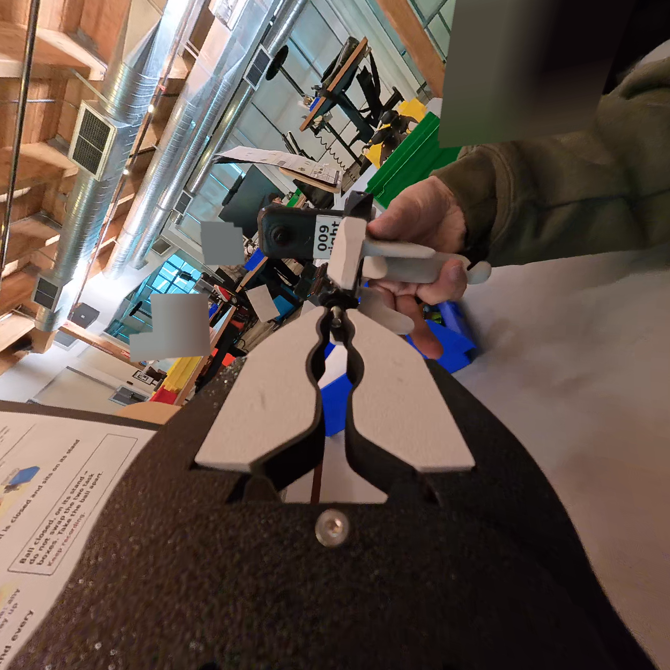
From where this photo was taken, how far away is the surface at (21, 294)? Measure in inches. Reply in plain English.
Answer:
The surface at (21, 294) lies at roughly 180.2 in from the camera.
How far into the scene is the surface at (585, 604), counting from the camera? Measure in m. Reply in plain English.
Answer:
The distance between the lens and the surface at (585, 604) is 0.044 m.
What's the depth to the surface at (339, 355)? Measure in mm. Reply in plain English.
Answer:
The surface at (339, 355) lies at roughly 385 mm from the camera.
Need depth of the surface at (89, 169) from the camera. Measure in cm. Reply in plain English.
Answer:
From the viewpoint of this photo, the surface at (89, 169) is 313.7 cm away.
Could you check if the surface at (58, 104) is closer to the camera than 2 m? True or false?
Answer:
False
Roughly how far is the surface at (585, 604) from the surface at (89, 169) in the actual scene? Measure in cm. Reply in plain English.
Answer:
The 3D distance between the surface at (585, 604) and the surface at (89, 169) comes to 457.1 cm.
